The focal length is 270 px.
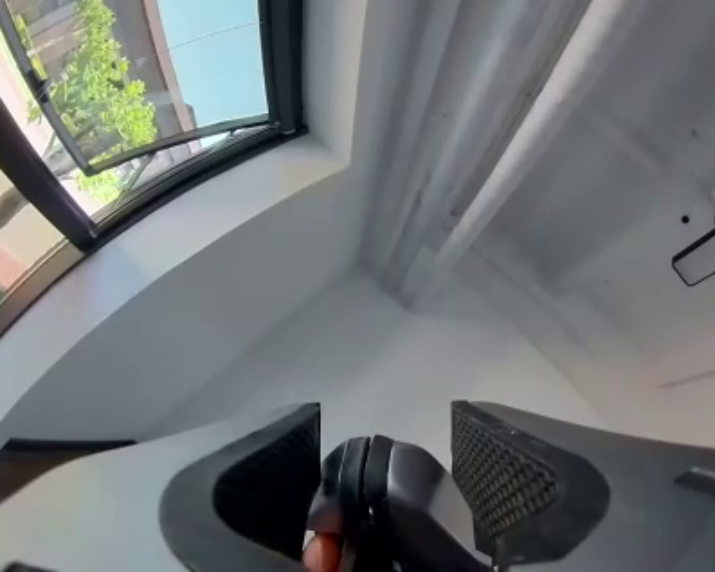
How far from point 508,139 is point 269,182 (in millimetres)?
763

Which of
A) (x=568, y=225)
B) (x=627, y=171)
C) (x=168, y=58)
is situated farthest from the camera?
(x=568, y=225)

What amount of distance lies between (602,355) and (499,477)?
2.779 metres

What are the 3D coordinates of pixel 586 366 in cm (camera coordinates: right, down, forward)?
(190.4, 70.1, 180.1)

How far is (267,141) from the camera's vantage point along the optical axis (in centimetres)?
93.1

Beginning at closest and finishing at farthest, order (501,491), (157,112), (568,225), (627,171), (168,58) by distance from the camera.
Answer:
(501,491) → (168,58) → (157,112) → (627,171) → (568,225)

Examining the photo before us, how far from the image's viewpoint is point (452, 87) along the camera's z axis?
0.657 metres

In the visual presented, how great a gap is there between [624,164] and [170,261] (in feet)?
7.653

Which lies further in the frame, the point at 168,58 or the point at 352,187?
the point at 352,187

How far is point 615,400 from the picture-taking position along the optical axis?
1.669m

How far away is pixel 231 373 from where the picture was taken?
1.536 meters

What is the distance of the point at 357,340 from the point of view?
171.0 centimetres

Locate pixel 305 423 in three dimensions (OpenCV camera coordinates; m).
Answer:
(-0.017, 0.043, 0.081)

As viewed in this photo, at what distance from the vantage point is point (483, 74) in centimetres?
55.8

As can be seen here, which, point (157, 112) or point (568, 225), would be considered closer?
point (157, 112)

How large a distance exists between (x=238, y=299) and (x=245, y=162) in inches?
21.73

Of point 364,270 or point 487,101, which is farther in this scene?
point 364,270

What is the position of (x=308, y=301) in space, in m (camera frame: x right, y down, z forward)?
(-0.321, 0.102, 1.791)

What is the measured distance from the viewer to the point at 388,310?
182.2 cm

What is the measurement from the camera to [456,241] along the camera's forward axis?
1.074 metres

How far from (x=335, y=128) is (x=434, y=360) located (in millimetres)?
1451

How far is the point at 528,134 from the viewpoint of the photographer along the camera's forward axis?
0.581 meters

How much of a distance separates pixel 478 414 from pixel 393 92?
99.9cm
